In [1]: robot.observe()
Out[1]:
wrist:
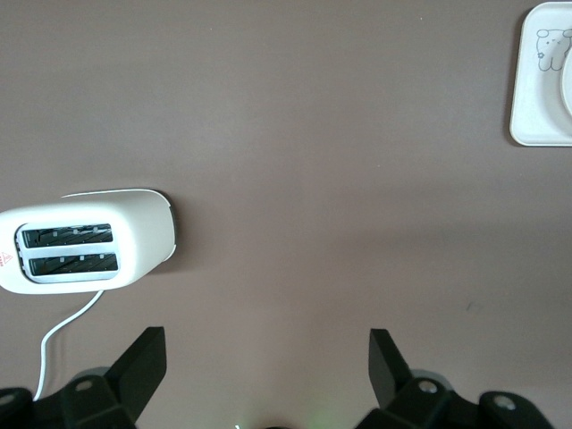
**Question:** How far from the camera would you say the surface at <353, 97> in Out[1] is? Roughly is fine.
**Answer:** Approximately 23 inches.

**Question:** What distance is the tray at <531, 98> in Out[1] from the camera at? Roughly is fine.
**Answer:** That's 22 inches.

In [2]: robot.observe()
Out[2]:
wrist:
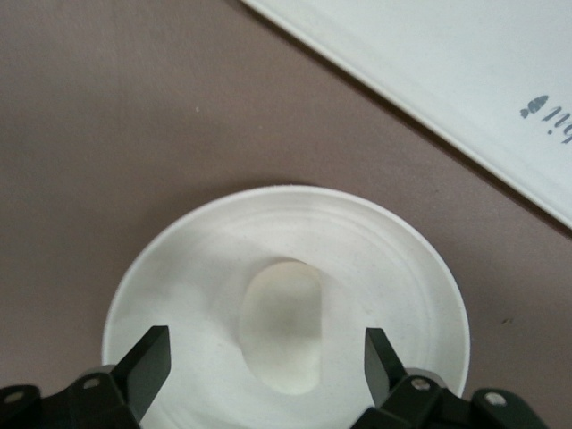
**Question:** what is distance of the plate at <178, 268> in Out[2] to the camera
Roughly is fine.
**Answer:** Maybe 7 inches.

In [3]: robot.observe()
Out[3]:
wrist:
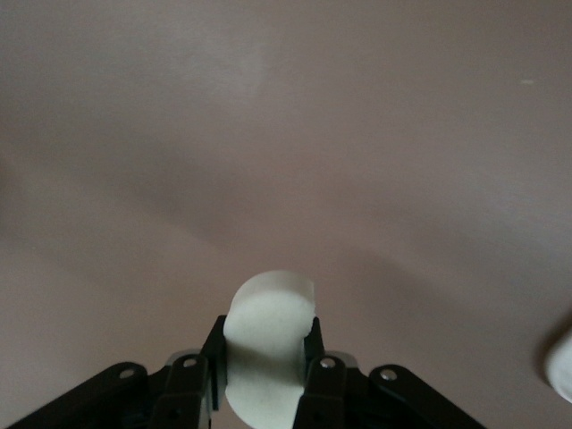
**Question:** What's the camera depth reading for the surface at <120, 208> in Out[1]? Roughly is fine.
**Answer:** 19 inches.

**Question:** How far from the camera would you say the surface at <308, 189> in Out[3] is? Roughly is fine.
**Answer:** 12 inches or so.

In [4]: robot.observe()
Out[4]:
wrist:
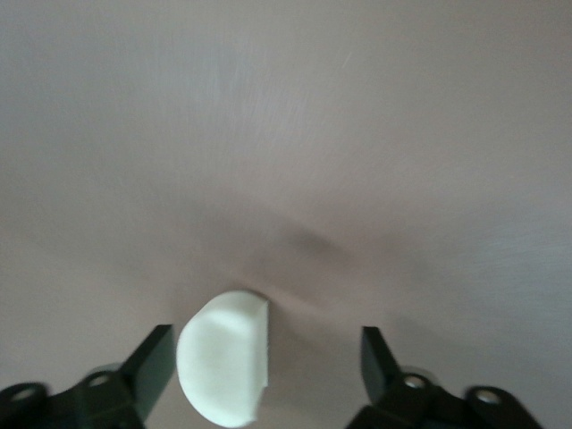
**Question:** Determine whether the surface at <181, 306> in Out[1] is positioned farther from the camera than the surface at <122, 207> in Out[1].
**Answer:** yes

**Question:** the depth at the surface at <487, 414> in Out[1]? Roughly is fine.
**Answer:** 4 inches.

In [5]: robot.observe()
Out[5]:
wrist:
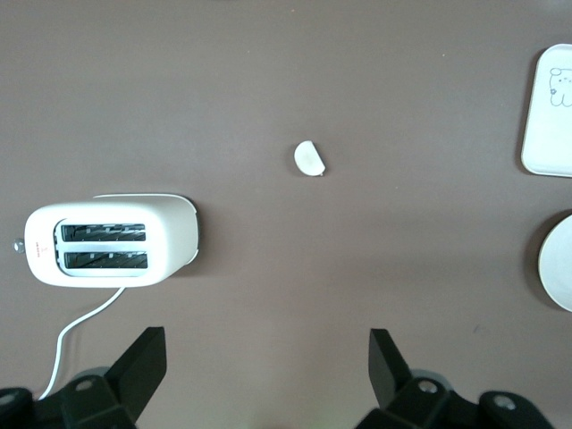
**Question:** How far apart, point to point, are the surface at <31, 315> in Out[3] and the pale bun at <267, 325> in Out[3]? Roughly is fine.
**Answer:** Around 15 inches, point to point.

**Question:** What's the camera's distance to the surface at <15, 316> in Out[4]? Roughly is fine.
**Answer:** It's 9 inches away.

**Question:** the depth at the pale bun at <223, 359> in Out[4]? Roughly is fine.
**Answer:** Roughly 7 inches from the viewpoint.

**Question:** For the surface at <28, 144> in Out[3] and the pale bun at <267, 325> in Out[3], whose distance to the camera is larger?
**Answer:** I think the surface at <28, 144> in Out[3].

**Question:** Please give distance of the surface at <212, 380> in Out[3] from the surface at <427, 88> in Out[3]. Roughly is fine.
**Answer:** Looks like 10 inches.

